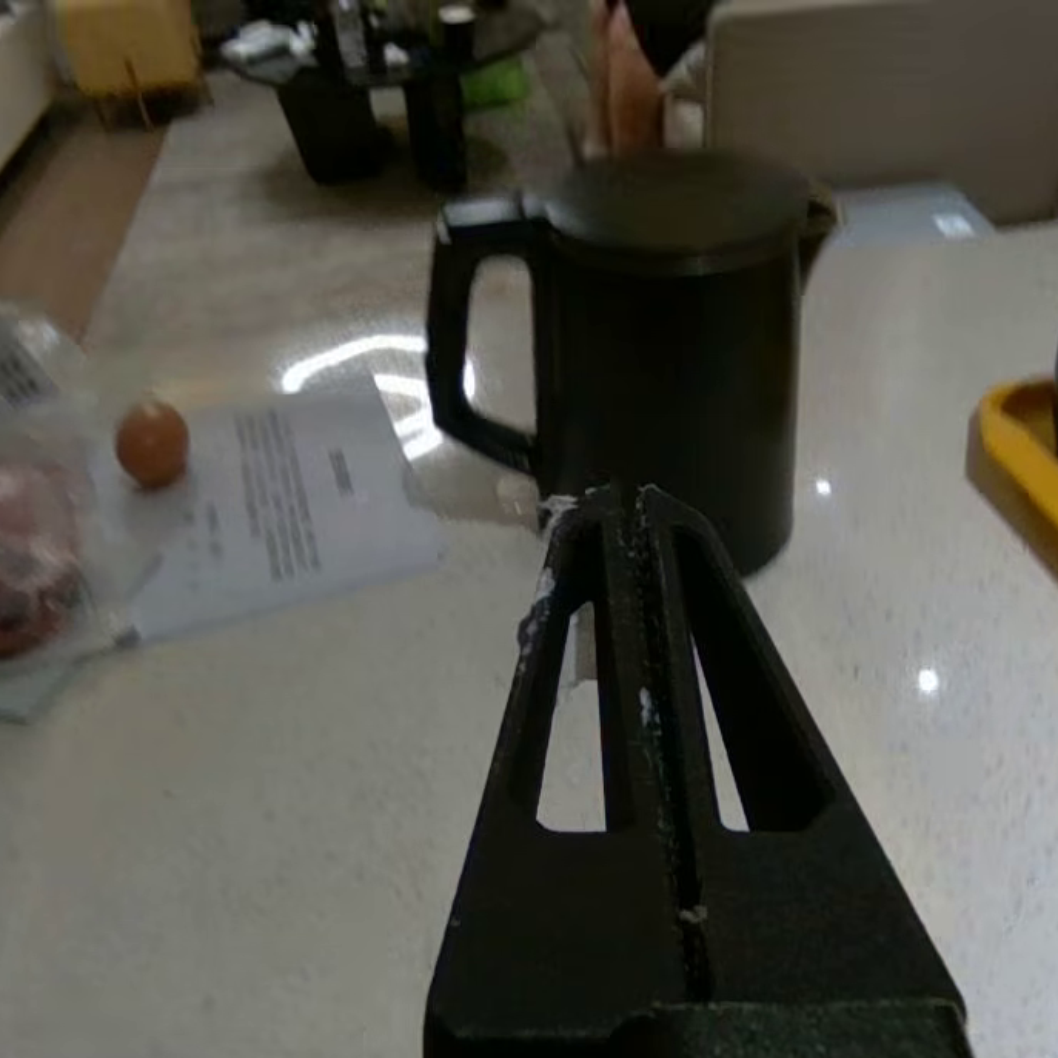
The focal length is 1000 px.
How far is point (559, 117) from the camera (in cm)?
323.0
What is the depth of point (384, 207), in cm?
285.9
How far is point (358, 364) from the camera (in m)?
0.698
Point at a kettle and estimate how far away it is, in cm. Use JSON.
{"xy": [669, 333], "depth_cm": 41.8}
